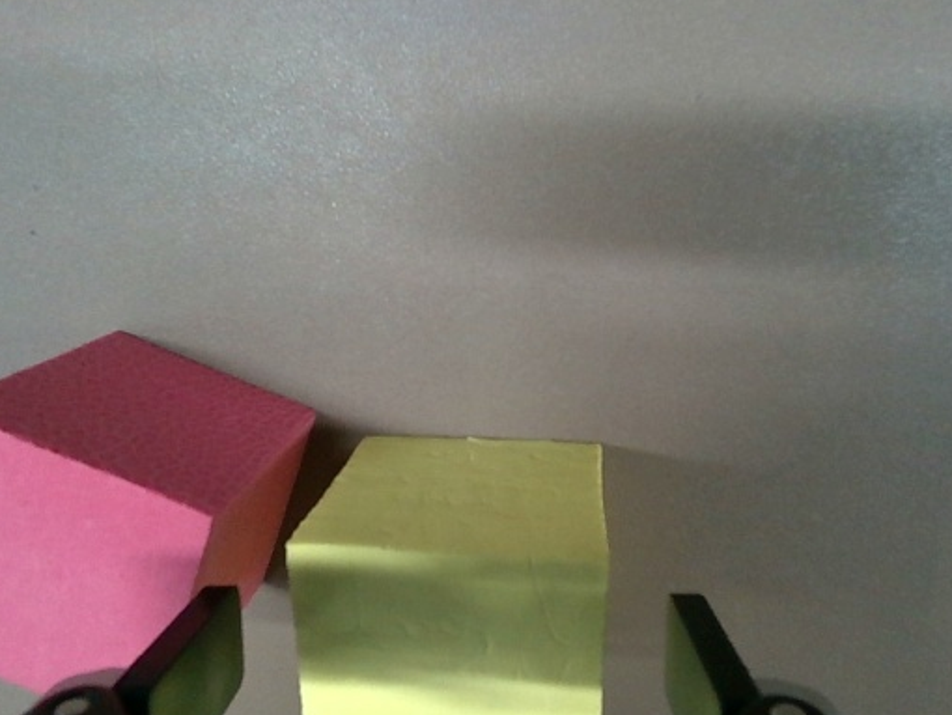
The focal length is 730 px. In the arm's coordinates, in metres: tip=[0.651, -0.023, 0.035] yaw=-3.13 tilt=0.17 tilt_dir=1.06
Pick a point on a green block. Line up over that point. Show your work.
Green block: pixel (447, 564)
Where the gripper would land: (455, 630)
Offset right in the picture ~ 0.001 m
Offset up in the picture ~ 0.027 m
Picture right, in the arm's axes = (cos(yaw), sin(yaw)) = (cos(-3.13), sin(-3.13)) = (-1.000, -0.012)
Picture up, in the arm's axes = (-sin(yaw), cos(yaw)) = (0.012, -1.000)
Move = offset right * picture right + offset up * picture up = 0.001 * (-1.000, -0.012) + 0.027 * (0.012, -1.000) = (-0.001, -0.027) m
New position = tip + move = (0.651, -0.023) + (-0.001, -0.027) = (0.650, -0.050) m
Distance to move = sqrt((-0.001)**2 + (-0.027)**2) = 0.027 m
Lined up already (within 0.02 m)? 0.027 >= 0.02, so no
